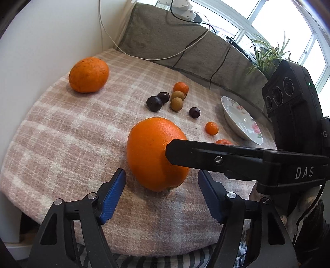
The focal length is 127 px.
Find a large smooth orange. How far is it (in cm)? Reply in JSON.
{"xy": [148, 152], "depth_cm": 10.0}
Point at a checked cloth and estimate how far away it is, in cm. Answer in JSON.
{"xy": [72, 134], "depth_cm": 12.6}
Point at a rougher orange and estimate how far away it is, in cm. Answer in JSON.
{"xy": [89, 74], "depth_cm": 14.8}
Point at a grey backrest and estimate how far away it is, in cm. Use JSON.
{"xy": [165, 37], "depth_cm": 31.7}
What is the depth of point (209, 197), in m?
0.082
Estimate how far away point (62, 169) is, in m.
0.099
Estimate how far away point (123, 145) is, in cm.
15.0
